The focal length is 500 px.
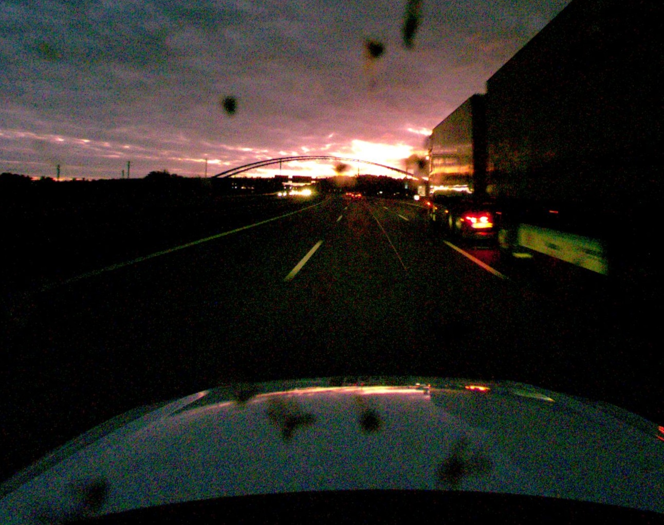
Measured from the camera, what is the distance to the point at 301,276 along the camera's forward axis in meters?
9.18

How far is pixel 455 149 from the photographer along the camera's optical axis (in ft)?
47.7

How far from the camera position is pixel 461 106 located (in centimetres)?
1350

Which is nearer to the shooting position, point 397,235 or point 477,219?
point 477,219

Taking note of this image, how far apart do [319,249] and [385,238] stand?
3.23m

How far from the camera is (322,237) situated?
54.8 ft

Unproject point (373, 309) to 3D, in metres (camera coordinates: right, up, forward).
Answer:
(0.54, -0.59, 6.56)

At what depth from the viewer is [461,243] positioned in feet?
45.1

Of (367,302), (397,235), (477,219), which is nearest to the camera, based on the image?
(367,302)

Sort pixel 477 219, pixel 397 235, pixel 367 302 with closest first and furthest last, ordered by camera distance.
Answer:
pixel 367 302 → pixel 477 219 → pixel 397 235

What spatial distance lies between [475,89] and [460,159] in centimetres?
272

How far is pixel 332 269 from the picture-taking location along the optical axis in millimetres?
9904

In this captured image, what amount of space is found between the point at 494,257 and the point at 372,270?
307 cm

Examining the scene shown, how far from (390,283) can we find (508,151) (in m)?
3.49

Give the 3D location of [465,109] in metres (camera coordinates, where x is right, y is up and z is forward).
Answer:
(3.61, 4.05, 12.87)

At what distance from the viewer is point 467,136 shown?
1289cm

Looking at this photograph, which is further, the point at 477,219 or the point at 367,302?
the point at 477,219

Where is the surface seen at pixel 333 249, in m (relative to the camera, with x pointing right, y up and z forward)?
(0.04, 0.35, 13.39)

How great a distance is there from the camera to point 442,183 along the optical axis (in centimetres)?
1730

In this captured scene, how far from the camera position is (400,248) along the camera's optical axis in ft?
42.9

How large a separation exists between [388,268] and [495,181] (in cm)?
376

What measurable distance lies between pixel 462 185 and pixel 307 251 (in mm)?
4825
